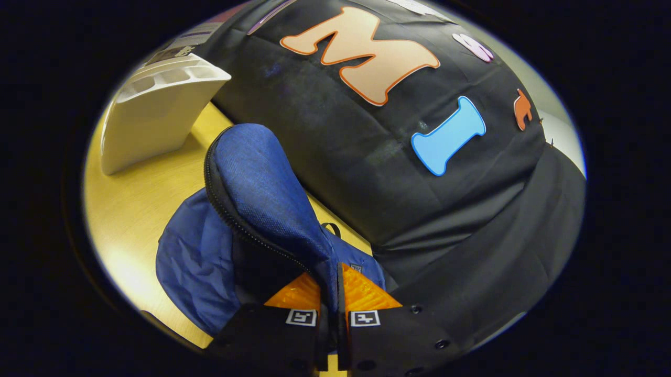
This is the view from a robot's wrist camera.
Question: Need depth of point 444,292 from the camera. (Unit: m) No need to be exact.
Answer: 0.49 metres

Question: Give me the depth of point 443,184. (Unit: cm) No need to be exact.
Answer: 45 centimetres

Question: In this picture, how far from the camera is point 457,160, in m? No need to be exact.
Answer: 0.41 metres

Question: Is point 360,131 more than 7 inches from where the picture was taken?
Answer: yes

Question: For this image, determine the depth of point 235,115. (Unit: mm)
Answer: 405 millimetres

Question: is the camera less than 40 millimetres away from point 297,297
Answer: no

